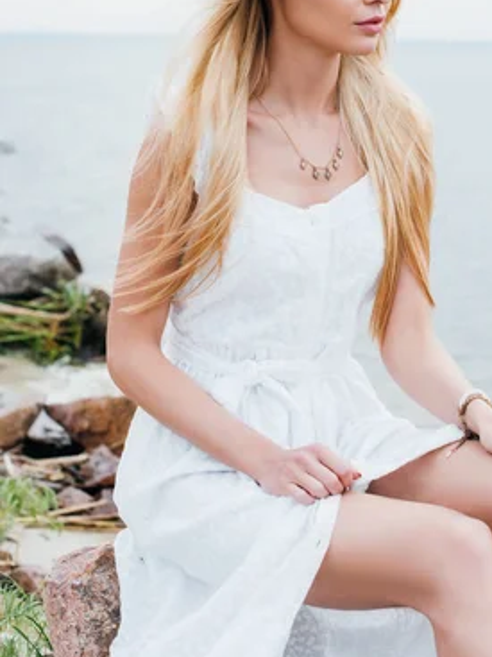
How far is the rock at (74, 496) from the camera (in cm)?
573.4
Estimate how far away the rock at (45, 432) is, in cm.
621.5
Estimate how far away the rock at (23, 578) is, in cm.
457.8
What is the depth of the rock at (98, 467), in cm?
600.8
